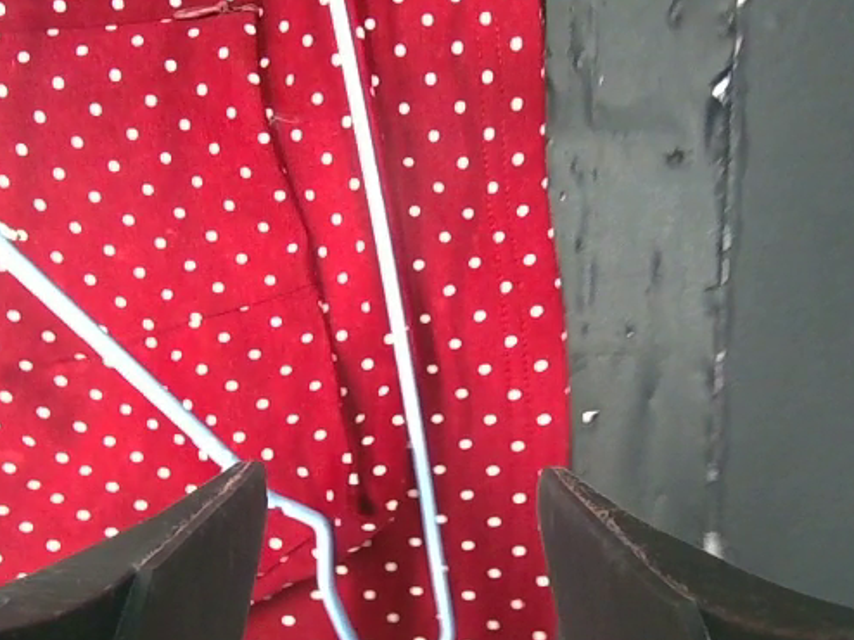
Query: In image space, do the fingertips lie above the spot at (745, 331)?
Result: No
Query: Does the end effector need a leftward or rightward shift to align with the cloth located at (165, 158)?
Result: Left
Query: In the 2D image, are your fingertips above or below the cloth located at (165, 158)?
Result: Below
